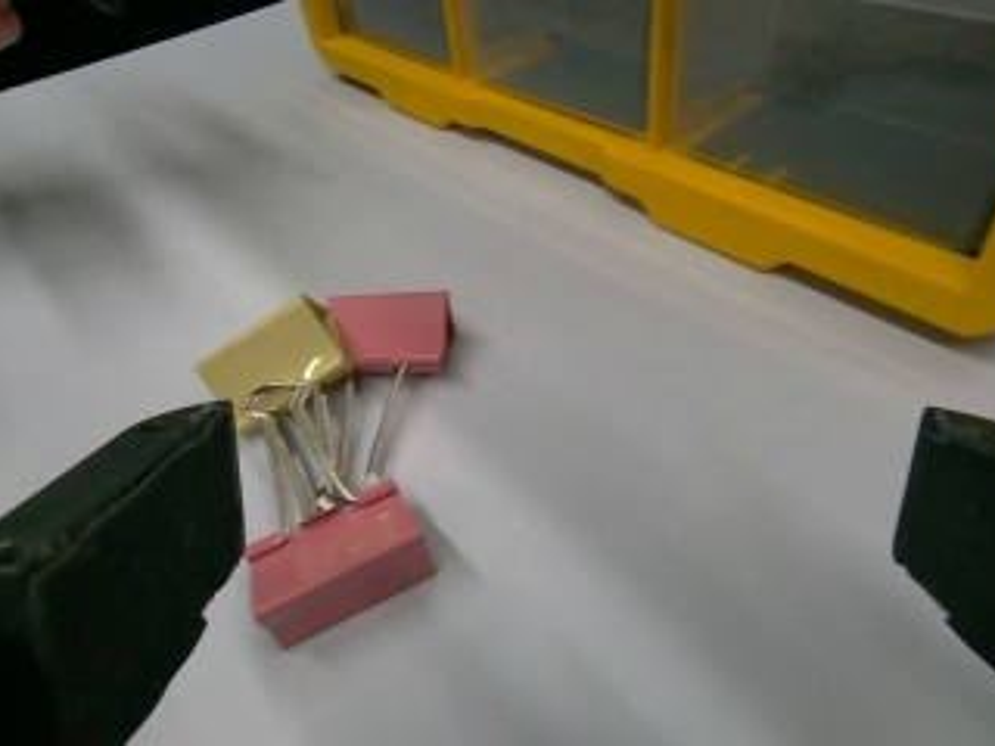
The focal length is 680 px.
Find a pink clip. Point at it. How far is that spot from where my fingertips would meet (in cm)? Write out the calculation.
Where the fingertips would meet: at (553, 412), depth ≈ 11.2 cm
Pink clip: at (328, 570), depth ≈ 15.9 cm
Forward = object depth − fingertip depth = 15.9 − 11.2 = 4.7 cm
Right of the fingertips ≈ -4.9 cm
Down from the fingertips ≈ 4.0 cm
Total distance = √(forward² + right² + down²) = √(4.7² + (-4.9)² + 4.0²) = 7.9 cm
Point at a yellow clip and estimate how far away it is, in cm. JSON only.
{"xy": [287, 349], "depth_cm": 20.7}
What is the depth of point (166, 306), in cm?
27.3
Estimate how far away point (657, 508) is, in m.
0.178
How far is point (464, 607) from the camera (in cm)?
16.5
